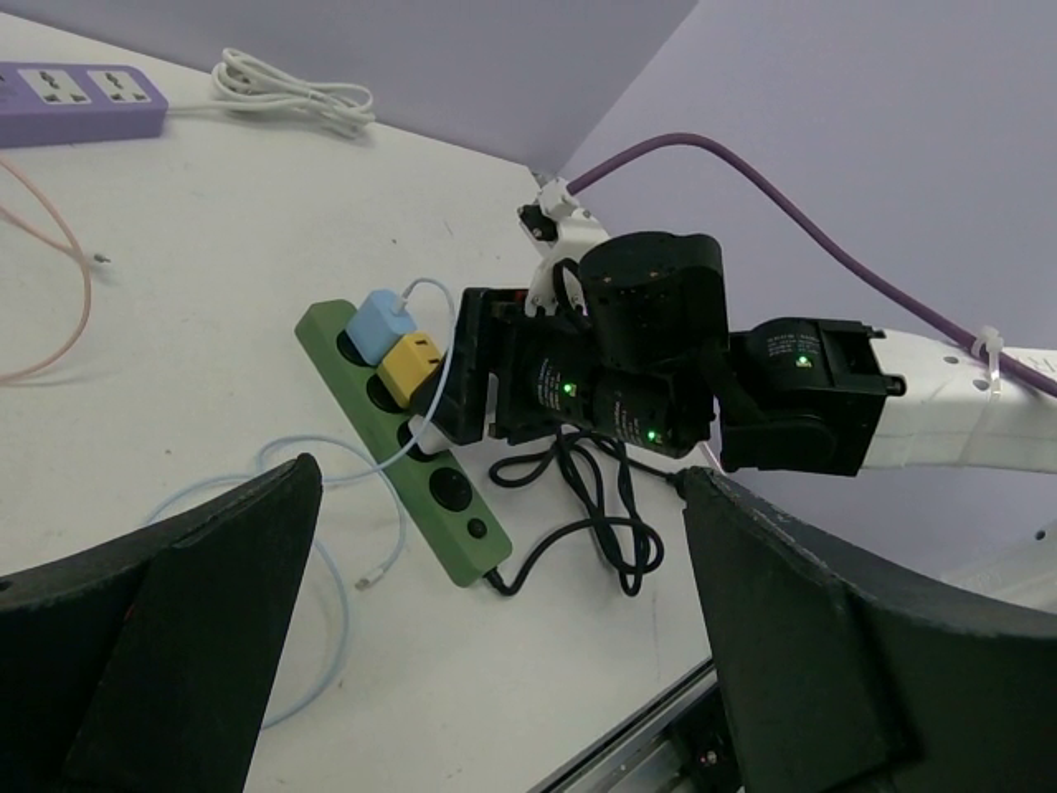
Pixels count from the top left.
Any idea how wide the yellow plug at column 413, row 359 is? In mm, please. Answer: 50
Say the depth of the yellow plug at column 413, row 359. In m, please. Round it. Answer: 0.48
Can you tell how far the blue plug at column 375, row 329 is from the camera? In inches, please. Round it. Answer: 19
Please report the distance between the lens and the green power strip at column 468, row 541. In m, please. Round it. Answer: 0.47
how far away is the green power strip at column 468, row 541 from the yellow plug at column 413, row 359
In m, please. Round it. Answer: 0.14
